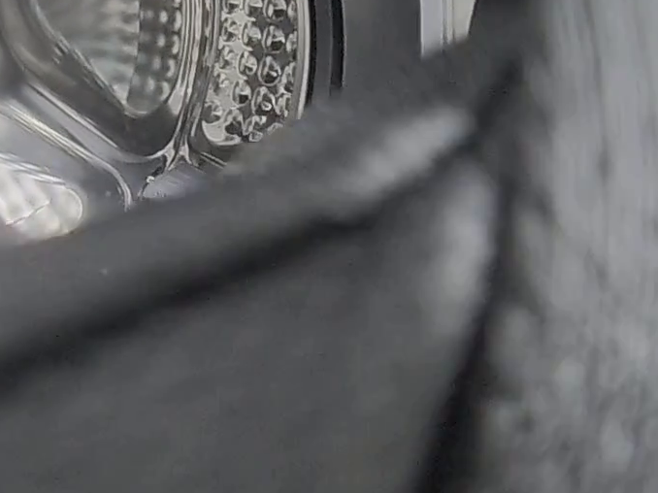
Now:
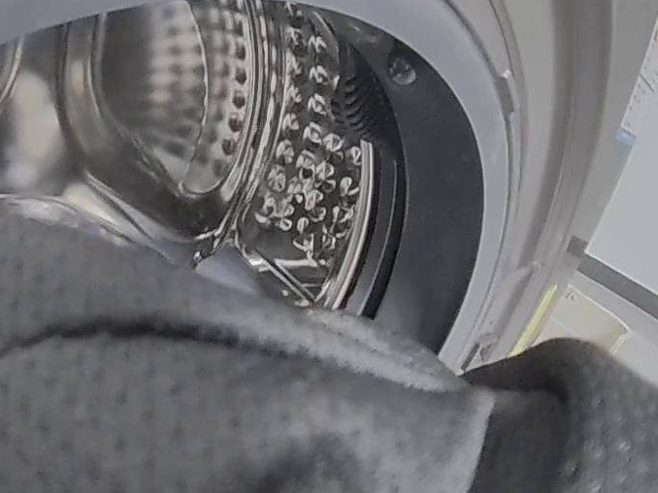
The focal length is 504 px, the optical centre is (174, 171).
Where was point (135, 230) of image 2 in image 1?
[84, 150]
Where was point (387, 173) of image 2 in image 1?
out of view
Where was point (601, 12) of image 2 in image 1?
out of view
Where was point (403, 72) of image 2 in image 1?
out of view
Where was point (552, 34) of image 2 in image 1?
out of view
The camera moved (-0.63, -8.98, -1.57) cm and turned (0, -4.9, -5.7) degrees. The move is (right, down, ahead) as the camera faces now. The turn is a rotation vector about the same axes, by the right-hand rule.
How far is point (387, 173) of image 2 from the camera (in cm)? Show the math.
In image 1: out of view, so can't triangulate
Estimated depth ≈ 23.9 cm
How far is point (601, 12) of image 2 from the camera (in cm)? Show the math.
In image 1: out of view, so can't triangulate
Estimated depth ≈ 19.6 cm
